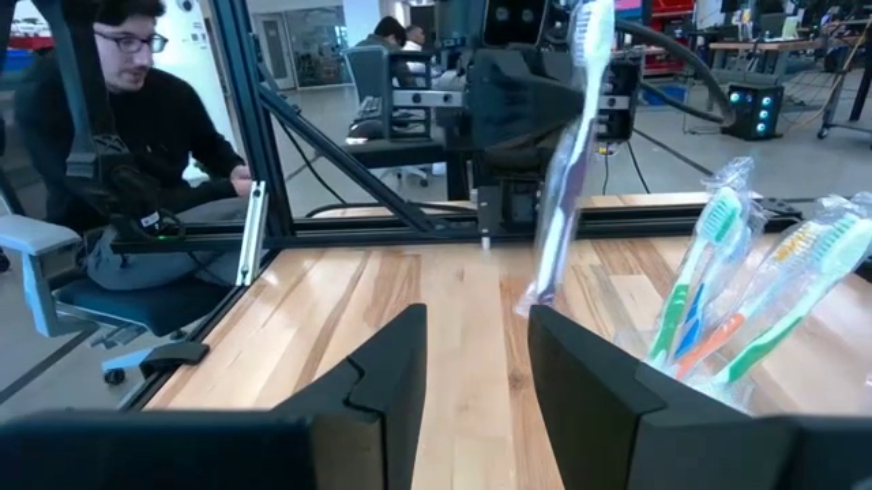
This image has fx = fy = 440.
For the fingertips to be even with the toothbrush at (722, 211), the arm must advance 5.3 inches.
Relative to the end effector, the toothbrush at (722, 211) falls on the right.
